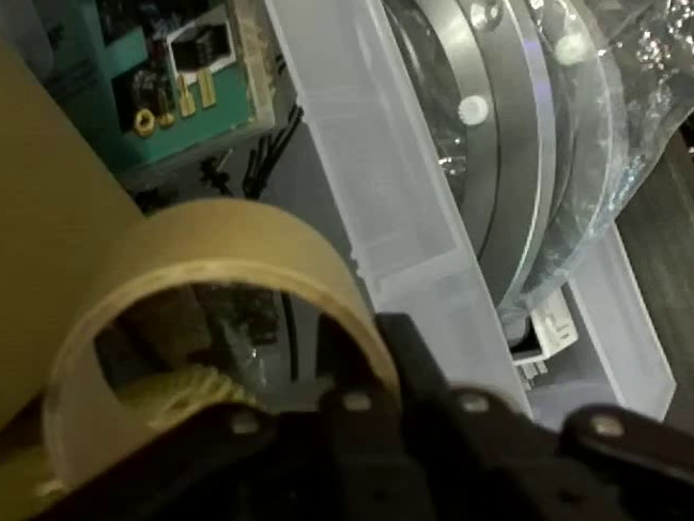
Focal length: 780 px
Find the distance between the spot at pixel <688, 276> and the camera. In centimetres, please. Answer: 34.1 centimetres.
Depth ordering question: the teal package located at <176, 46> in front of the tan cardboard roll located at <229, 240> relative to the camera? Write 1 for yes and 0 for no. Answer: 0
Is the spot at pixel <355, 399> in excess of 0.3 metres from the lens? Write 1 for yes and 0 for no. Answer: 0
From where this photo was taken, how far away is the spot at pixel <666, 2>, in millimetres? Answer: 250 millimetres.
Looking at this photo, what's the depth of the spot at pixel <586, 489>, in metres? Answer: 0.103 metres.
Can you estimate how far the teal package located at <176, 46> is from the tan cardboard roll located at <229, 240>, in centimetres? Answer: 13.7 centimetres.
